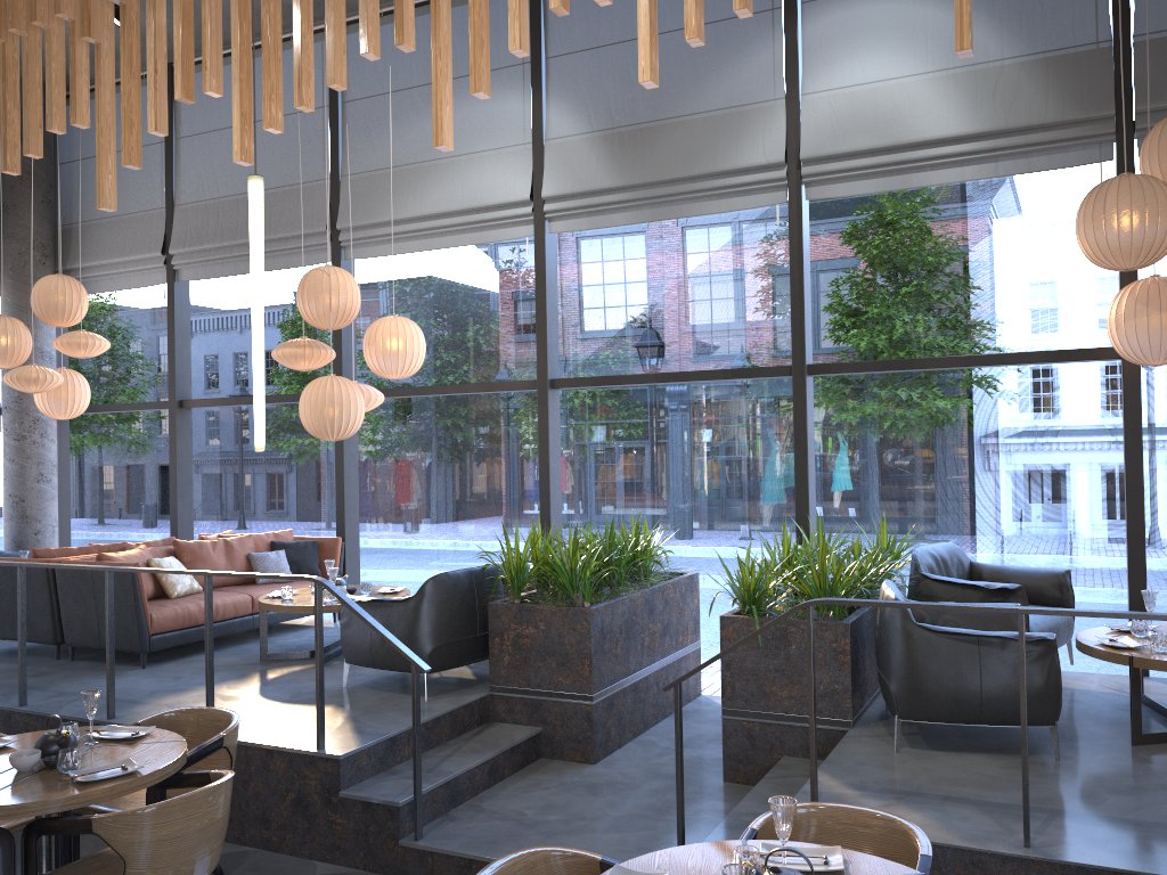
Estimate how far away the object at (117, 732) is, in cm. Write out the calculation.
Edge pixels: (88, 732), (152, 732)
Physical span ≈ 28.6 cm
Span in the image = 152 − 88 = 64 px
Focal length ≈ 1010 px
Depth = focal length × physical span / span in the image = 1010 × 28.6 / 64 = 451.3 cm
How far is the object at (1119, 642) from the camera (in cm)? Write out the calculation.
Edge pixels: (1096, 640), (1143, 642)
Physical span ≈ 22.9 cm
Span in the image = √((1143 − 1096)² + (642 − 640)²) = 47 px
Depth = focal length × physical span / span in the image = 1010 × 22.9 / 47 = 492.1 cm
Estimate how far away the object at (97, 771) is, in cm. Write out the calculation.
Edge pixels: (69, 777), (137, 764)
Physical span ≈ 27.2 cm
Span in the image = √((137 − 69)² + (777 − 764)²) = 69 px
Depth = focal length × physical span / span in the image = 1010 × 27.2 / 69 = 398.1 cm
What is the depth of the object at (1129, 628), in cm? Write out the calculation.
Edge pixels: (1108, 624), (1166, 624)
Physical span ≈ 31.3 cm
Span in the image = 1166 − 1108 = 58 px
Depth = focal length × physical span / span in the image = 1010 × 31.3 / 58 = 545.1 cm
